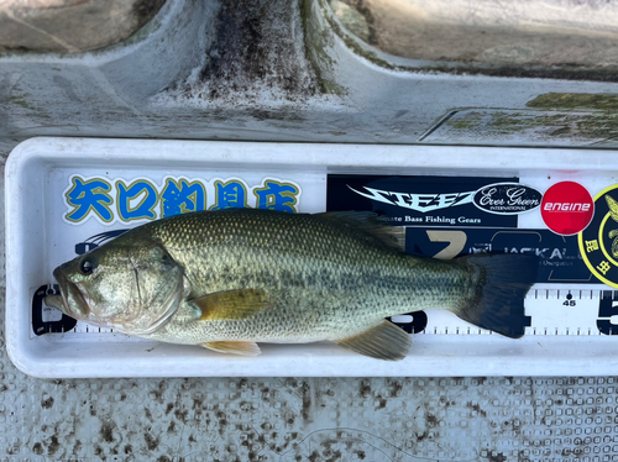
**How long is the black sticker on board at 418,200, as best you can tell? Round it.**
Approximately 0.16 m.

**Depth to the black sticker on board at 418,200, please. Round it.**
Approximately 0.49 m.

